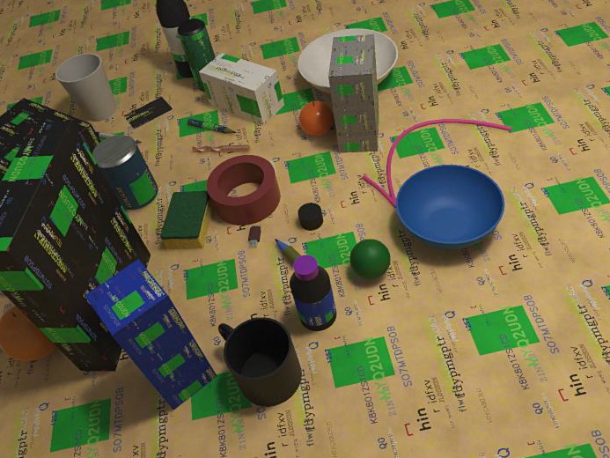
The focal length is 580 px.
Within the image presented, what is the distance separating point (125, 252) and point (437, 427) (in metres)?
0.48

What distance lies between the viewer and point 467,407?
27.17 inches

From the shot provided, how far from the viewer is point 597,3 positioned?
3.805 feet

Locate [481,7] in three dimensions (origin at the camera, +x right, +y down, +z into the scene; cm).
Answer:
(36.4, -45.8, 121.3)

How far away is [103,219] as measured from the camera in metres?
0.78

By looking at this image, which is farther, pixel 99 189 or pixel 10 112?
pixel 10 112

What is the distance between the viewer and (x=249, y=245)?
893 millimetres

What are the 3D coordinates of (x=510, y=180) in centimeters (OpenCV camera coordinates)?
(31.9, -7.4, 90.3)

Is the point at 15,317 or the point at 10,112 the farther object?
the point at 10,112

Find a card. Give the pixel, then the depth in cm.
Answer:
[148, 113], 115.5 cm

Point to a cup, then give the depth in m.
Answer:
[88,88], 1.096 m

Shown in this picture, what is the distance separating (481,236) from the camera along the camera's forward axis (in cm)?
78.2

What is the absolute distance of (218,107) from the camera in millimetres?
1128

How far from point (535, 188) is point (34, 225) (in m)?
0.70

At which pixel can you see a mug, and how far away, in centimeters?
(261,358), 76.8 centimeters

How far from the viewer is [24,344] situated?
2.536ft

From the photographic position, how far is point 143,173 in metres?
0.95

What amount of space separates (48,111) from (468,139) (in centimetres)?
76.4

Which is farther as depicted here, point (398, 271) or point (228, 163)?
point (228, 163)

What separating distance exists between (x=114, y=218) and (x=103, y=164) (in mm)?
141
